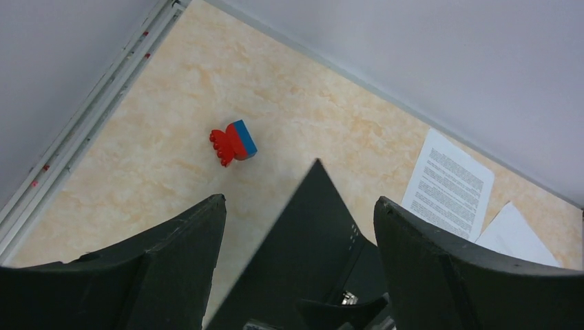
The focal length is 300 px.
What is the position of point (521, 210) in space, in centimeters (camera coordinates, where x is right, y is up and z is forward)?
(55.7, -11.3, 72.9)

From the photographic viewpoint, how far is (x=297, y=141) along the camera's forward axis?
0.588 meters

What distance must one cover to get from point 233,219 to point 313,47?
0.398 m

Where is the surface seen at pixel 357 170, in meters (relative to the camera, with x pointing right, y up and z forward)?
(0.123, -0.011, 0.612)

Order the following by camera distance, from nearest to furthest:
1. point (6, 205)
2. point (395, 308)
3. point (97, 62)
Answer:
point (395, 308) < point (6, 205) < point (97, 62)

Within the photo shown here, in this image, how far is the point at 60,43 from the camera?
1.294 ft

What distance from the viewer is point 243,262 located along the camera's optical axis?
50.0 cm

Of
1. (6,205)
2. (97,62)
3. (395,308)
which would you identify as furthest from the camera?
(97,62)

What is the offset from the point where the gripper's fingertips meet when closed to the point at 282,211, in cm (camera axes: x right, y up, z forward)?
(-2.6, -6.5, 39.4)

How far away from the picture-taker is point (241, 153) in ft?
1.703

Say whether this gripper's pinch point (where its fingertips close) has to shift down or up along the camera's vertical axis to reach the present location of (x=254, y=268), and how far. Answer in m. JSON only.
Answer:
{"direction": "down", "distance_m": 0.156}

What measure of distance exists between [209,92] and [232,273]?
329mm

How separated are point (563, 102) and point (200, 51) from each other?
0.681m

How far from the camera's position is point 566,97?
524 millimetres

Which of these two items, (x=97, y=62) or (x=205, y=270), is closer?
(x=205, y=270)

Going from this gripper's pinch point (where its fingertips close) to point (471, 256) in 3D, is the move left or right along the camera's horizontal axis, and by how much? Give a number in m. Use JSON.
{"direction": "right", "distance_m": 0.044}

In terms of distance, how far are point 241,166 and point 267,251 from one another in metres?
0.158

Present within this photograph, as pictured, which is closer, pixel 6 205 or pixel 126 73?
pixel 6 205

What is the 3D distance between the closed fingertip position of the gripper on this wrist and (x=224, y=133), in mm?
395

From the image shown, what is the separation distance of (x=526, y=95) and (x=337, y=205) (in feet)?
1.343

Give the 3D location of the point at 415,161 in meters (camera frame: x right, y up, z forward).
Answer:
(0.265, 0.007, 0.663)

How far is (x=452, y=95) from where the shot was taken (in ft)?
2.036

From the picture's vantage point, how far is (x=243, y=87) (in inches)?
22.90

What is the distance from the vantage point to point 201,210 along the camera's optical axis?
0.119m

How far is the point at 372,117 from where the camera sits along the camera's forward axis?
65.9 centimetres

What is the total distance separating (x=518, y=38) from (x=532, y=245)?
516 mm

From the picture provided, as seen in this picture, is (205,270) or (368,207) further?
(368,207)
